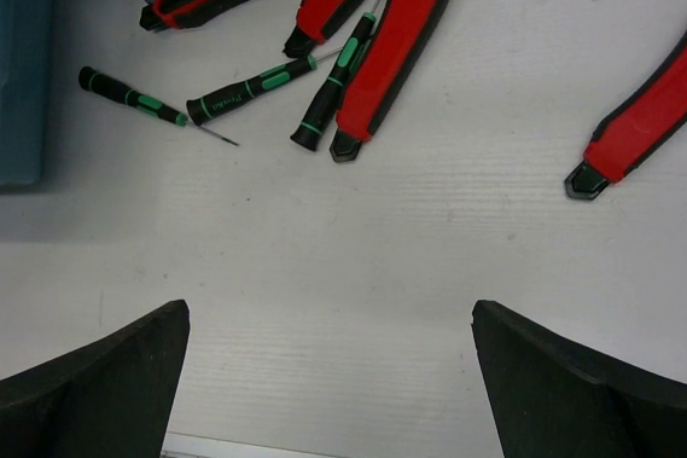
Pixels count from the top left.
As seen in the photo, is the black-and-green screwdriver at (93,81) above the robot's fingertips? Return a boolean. True.
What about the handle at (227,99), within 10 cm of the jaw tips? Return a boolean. false
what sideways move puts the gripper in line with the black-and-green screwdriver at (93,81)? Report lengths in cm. About 18.3 cm to the left, I think.
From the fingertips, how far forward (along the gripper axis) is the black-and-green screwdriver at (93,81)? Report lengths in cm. About 25.5 cm along the axis.
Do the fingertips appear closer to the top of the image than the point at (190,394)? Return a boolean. True.
